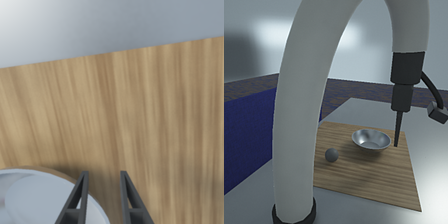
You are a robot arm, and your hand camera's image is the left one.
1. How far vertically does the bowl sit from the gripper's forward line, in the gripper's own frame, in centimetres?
Down: 8.1 centimetres
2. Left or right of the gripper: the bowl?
Left
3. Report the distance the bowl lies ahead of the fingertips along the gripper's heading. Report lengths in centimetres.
About 6.7 centimetres
